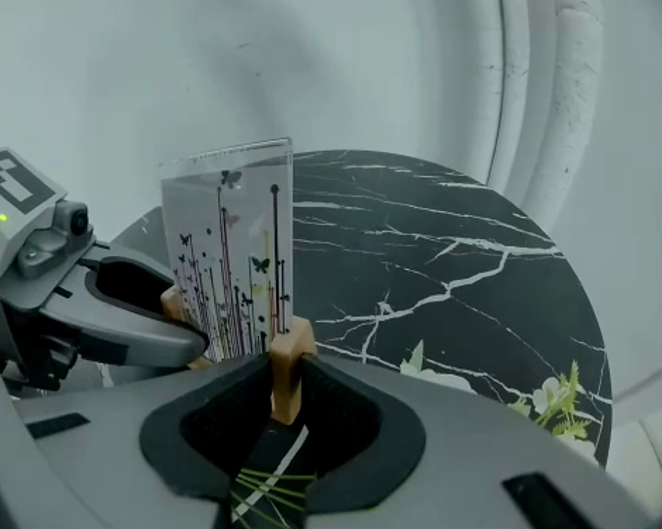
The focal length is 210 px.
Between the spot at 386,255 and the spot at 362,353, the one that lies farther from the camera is the spot at 386,255.
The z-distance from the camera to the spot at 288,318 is 105 mm.
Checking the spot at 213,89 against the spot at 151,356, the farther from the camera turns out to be the spot at 213,89.
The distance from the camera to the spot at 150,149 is 354 mm.
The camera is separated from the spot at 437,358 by 143 mm.
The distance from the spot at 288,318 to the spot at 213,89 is 547 mm.
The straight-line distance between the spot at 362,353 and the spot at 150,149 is 600 mm.
